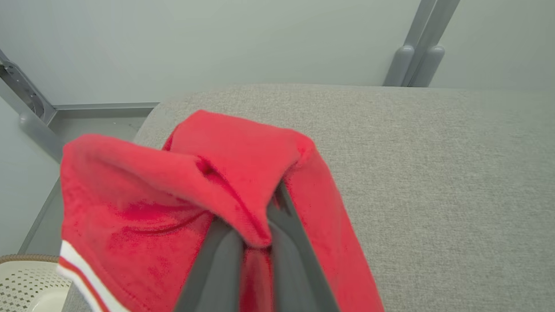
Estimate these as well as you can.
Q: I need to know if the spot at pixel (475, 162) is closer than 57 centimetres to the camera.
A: Yes.
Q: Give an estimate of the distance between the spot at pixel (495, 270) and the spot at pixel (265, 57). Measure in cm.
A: 58.5 centimetres
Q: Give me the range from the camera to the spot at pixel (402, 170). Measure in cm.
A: 30.2 centimetres, roughly.
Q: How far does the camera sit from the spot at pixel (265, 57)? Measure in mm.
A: The spot at pixel (265, 57) sits about 677 millimetres away.
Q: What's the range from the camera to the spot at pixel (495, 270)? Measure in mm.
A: Depth: 245 millimetres.
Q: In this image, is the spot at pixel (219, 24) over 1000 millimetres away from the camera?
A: No.
